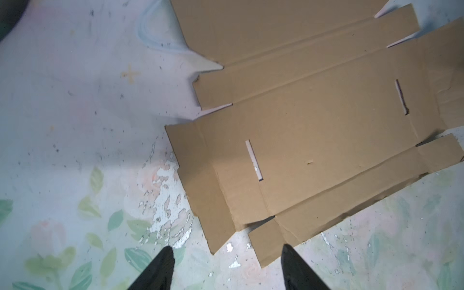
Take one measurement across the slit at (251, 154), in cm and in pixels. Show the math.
True span: about 5.9 cm
Opposite edges: (246, 140), (261, 180)
Apparent span = sqrt((261 - 246)^2 + (180 - 140)^2) = 43 px
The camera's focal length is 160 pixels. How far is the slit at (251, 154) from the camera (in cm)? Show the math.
Depth = focal length * true span / apparent span = 160 * 5.9 / 43 = 22.0 cm
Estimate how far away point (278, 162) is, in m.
0.239
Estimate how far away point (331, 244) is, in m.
0.250
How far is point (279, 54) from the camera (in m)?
0.243
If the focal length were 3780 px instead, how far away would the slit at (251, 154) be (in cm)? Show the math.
Depth = focal length * true span / apparent span = 3780 * 5.9 / 43 = 518.7 cm
